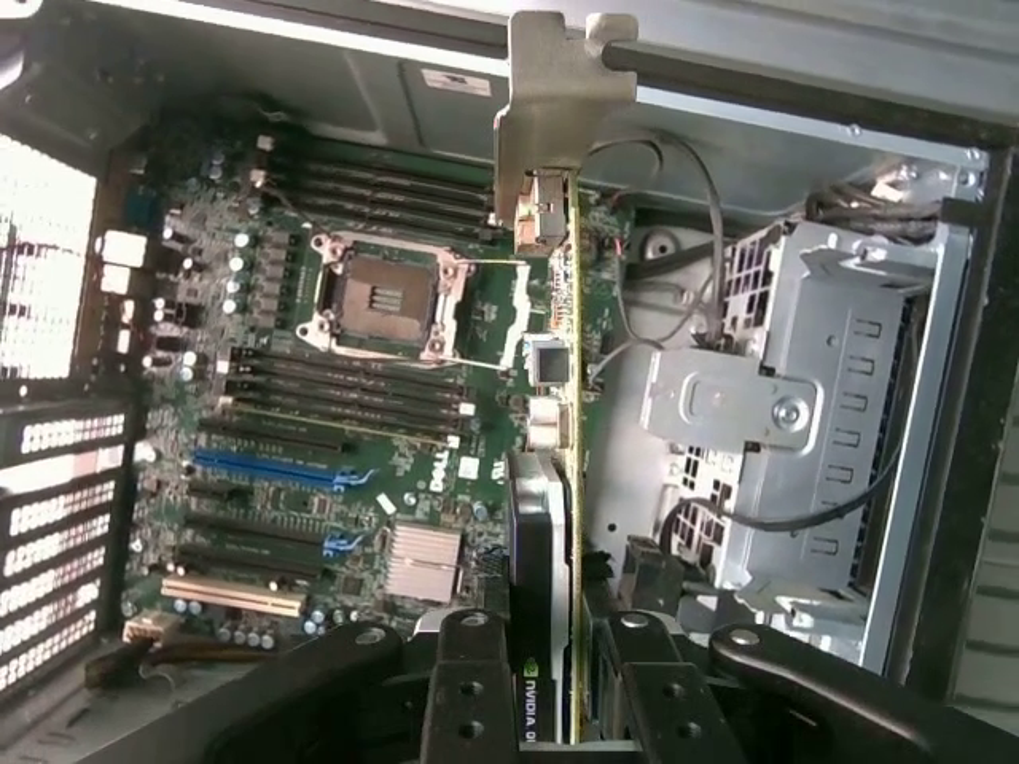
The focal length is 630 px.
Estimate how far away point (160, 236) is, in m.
0.379
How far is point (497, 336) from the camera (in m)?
0.391
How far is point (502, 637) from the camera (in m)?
0.103
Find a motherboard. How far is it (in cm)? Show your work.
Location: (352, 354)
Edge pixels: (143, 374), (597, 422)
Apparent size = sqrt((597 - 143)**2 + (422 - 374)**2) = 457 px
Actual size ~ 28.5 cm
Depth = focal length * actual size / apparent size = 630 * 28.5 / 457 = 39.3 cm
